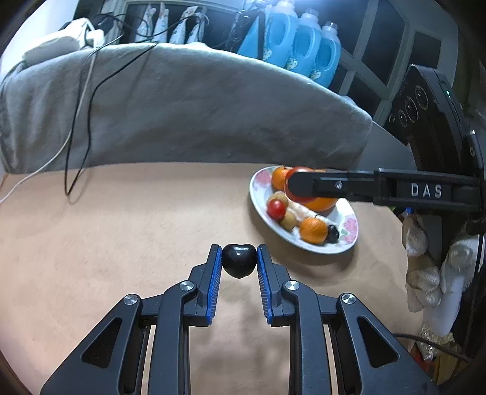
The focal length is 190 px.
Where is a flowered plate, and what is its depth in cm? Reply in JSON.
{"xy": [343, 215], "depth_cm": 26.9}
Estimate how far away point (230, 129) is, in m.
0.289
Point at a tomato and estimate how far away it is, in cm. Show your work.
Position in the image: (275, 209)
Edge pixels: (267, 207), (285, 212)
Apparent size = √((285 − 267)² + (212 − 207)²) = 19 px
Actual size ≈ 2.3 cm
Depth = focal length × actual size / apparent size = 190 × 2.3 / 19 = 23.0 cm
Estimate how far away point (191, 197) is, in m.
0.246
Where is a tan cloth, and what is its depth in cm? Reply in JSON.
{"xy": [140, 224], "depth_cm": 19.2}
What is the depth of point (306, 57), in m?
0.430
